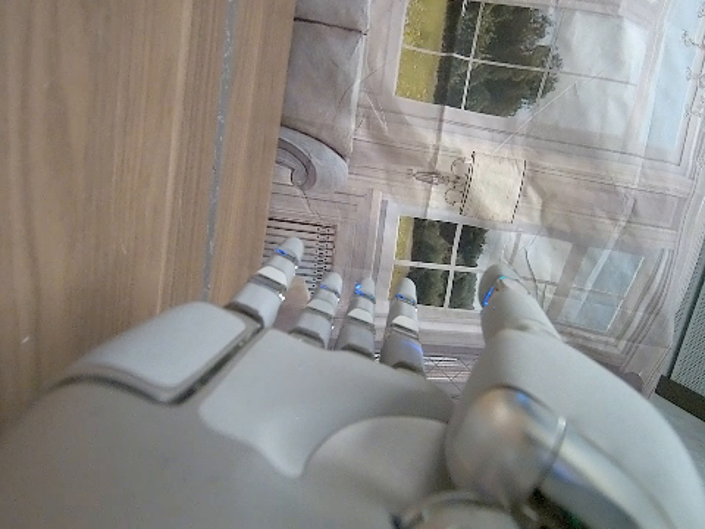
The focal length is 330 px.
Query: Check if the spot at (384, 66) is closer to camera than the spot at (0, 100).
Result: no
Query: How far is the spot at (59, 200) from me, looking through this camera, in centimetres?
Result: 16.2
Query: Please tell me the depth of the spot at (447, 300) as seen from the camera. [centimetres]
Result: 67.5
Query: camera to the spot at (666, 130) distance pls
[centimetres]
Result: 56.5
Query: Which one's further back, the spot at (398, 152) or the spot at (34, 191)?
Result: spot at (398, 152)
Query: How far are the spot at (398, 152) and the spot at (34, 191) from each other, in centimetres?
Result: 53.6
